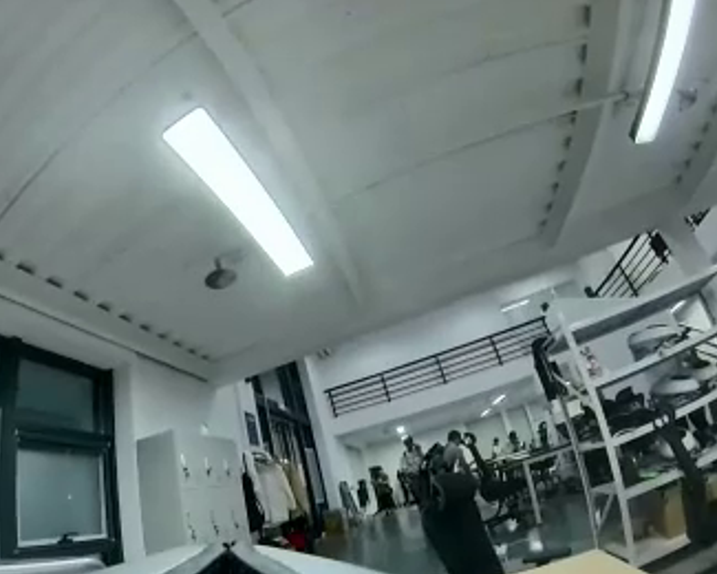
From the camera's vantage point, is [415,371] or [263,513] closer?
[263,513]

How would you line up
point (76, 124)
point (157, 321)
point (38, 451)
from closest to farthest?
1. point (76, 124)
2. point (38, 451)
3. point (157, 321)

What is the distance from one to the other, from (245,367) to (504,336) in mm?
4319

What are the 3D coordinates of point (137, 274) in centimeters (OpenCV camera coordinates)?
(-147.2, -15.7, 199.0)

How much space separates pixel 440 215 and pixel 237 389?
9.980 feet

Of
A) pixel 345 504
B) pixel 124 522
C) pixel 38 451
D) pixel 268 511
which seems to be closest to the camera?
pixel 38 451

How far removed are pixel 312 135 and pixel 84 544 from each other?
294.6 cm

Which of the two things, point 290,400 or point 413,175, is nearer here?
point 413,175

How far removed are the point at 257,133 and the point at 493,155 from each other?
5.006 feet

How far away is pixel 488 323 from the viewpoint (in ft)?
19.271

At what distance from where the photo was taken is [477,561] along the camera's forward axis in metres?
1.220

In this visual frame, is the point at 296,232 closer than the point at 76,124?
No

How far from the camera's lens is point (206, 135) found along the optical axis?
3.865 ft

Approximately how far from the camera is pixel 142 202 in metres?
1.609

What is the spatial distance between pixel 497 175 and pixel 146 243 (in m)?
2.397

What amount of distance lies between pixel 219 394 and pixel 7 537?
2672 millimetres

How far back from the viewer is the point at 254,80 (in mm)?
1273

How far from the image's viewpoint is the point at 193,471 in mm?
1863

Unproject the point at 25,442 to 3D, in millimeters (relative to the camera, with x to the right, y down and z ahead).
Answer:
(-2082, 904, 1253)

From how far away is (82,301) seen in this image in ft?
6.213

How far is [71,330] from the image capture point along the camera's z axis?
175.3 cm

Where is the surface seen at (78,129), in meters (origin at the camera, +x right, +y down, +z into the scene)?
(-1.151, -0.813, 1.158)

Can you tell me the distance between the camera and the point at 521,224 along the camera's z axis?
10.199ft
